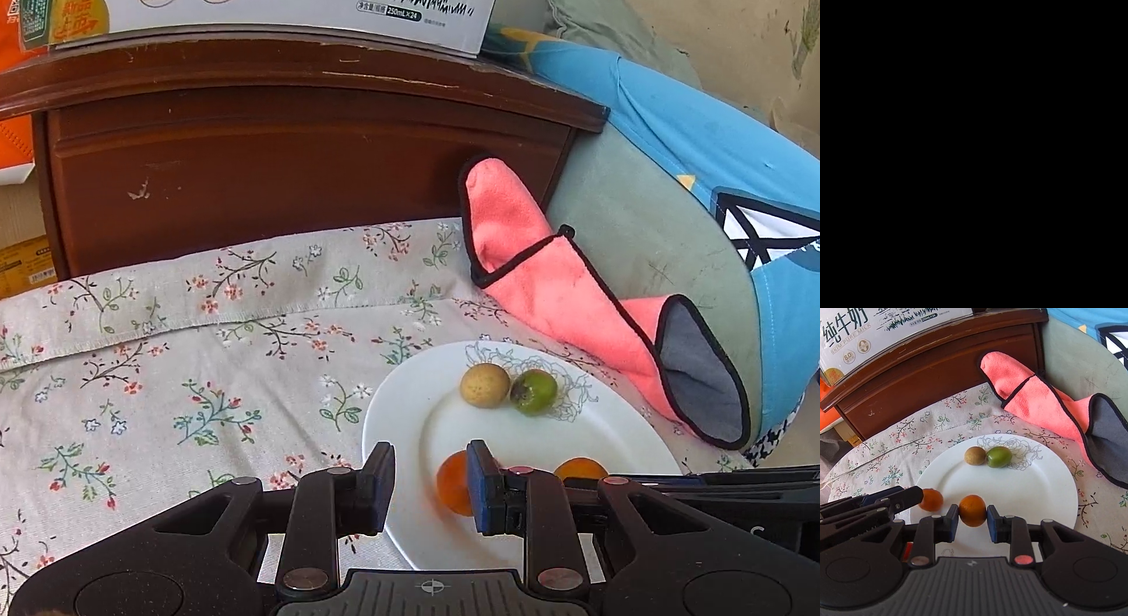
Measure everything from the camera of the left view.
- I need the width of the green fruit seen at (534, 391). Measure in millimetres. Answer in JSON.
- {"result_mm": 31}
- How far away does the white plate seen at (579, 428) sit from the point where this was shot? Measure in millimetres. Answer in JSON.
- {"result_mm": 273}
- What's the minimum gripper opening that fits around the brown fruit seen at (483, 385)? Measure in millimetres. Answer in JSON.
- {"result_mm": 29}
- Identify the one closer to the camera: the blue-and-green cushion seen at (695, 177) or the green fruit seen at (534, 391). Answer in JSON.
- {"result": "green fruit"}
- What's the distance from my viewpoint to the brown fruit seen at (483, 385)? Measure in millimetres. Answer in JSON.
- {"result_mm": 248}
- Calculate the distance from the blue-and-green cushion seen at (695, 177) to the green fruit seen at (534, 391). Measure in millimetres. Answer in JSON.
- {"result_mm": 241}
